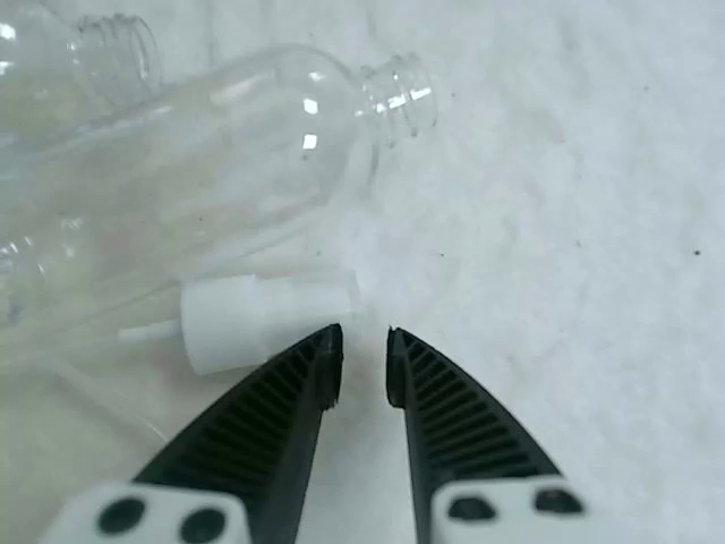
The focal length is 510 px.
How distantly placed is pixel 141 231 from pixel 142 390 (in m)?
0.05

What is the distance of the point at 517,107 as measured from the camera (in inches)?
6.66

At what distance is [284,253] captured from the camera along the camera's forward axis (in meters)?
0.17

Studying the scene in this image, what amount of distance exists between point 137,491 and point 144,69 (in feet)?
0.44

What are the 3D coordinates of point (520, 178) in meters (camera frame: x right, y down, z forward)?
(0.049, -0.031, 0.168)

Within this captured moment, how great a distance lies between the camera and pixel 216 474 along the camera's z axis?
3.36 inches

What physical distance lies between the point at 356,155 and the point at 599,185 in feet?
0.27

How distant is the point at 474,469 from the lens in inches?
3.42

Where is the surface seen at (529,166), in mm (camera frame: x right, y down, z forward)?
(52, -35, 169)

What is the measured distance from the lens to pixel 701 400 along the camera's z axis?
0.543ft

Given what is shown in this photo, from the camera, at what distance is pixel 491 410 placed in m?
0.10

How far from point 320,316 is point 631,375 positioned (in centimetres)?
10.2

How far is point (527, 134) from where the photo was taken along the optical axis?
169mm

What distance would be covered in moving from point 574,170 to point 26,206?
17.3 centimetres

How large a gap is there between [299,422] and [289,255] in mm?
71

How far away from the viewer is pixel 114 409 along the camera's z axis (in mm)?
157

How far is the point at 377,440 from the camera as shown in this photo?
15.8 centimetres

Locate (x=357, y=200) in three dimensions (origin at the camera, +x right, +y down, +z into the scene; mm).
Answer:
(-5, -24, 166)
